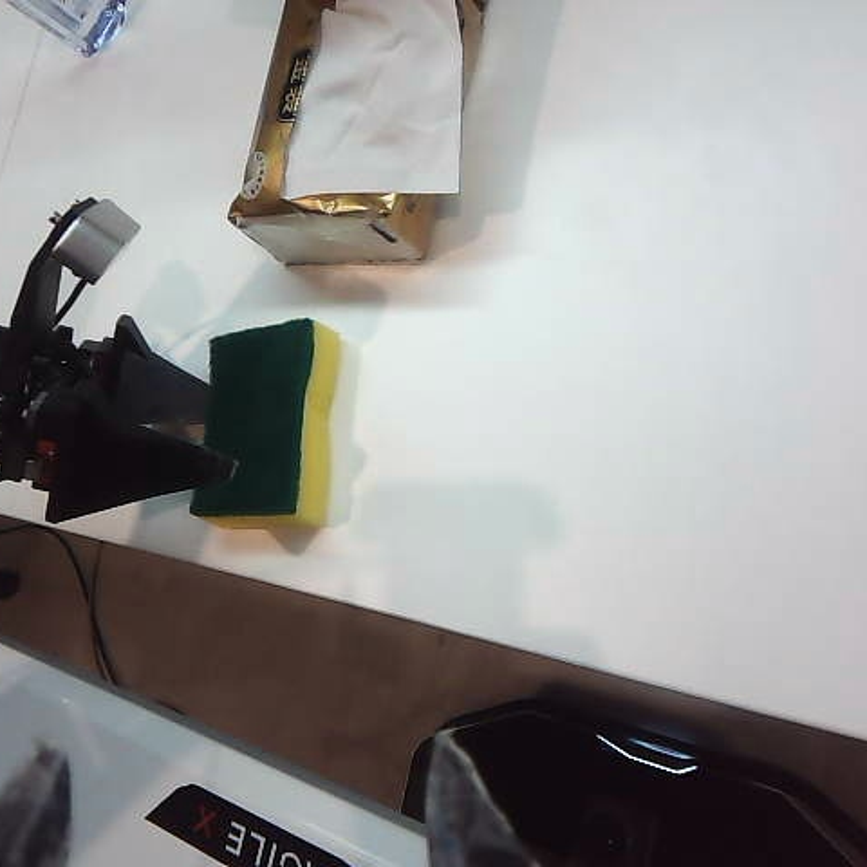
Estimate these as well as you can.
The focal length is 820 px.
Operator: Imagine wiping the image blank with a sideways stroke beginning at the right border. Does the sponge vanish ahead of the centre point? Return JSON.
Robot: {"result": "no"}
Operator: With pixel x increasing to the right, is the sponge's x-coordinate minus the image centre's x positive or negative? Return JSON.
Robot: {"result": "negative"}
